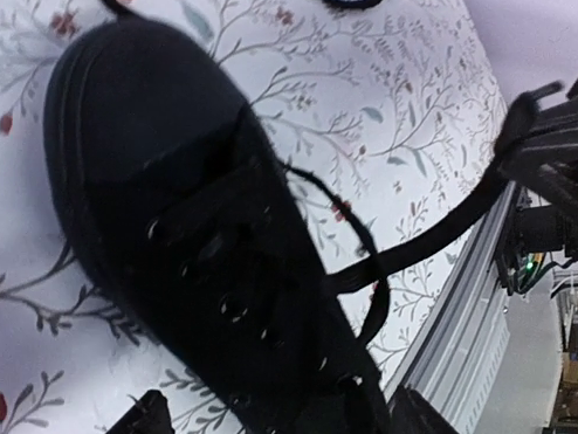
What depth would a depth sensor at the camera report for point (566, 75)?
(a) 35 inches (b) 11 inches (c) 20 inches
(c) 20 inches
How far is point (208, 21) from where the picture was taken?
(a) 7 inches (b) 28 inches (c) 14 inches
(a) 7 inches
Farther one, point (483, 69) or point (404, 332)?
(a) point (404, 332) (b) point (483, 69)
(b) point (483, 69)
For point (530, 135) and point (541, 321), which is farther from the camera?
(a) point (530, 135) (b) point (541, 321)
(b) point (541, 321)
